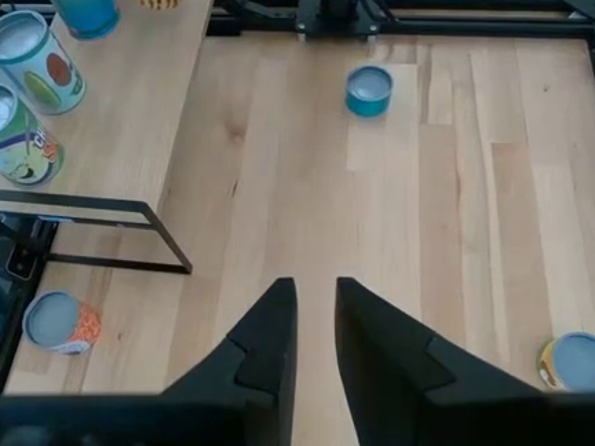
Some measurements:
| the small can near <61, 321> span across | 8 cm |
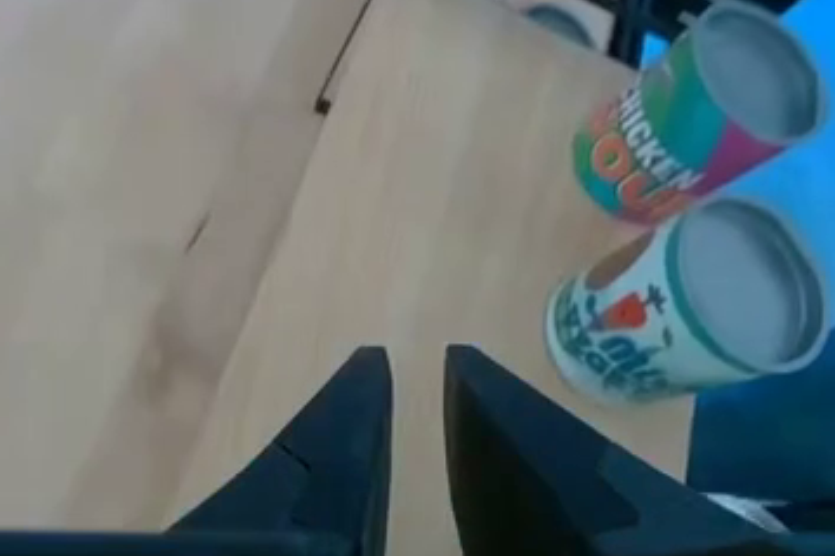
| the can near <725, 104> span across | 6 cm |
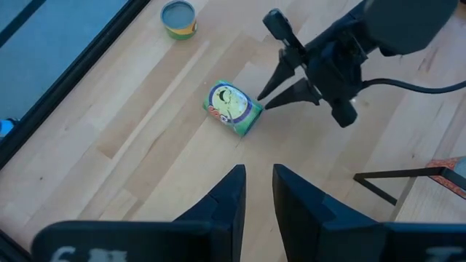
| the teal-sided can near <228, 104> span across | 6 cm |
